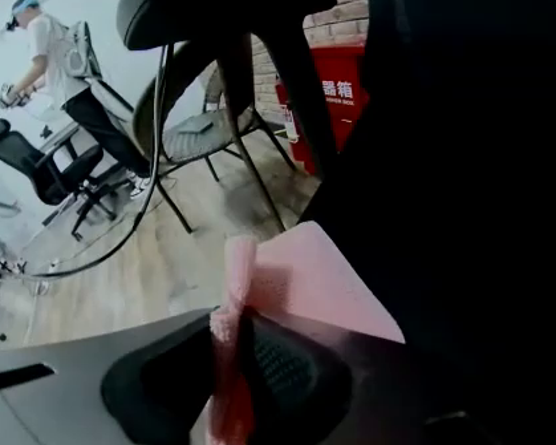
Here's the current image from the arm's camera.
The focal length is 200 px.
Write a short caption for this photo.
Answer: A gripper holds a pink cloth in a room with chairs and a person standing in the background.
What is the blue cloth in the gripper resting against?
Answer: The cloth is pink, not blue.
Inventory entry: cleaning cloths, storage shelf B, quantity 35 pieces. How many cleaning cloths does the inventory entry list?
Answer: The entry lists 35 pieces.
Judging by depth only, is point (203, 201) nearer to the viewer than point (190, 176)?
Answer: Yes.
From the camera's viewpoint, is point (61, 194) closer in than point (234, 368)?
Answer: No.
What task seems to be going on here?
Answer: The gripper seems to be picking up or moving a piece of cloth.
What is the distance between the camera and the red box @ (336, 89)?
Answer: 471mm.
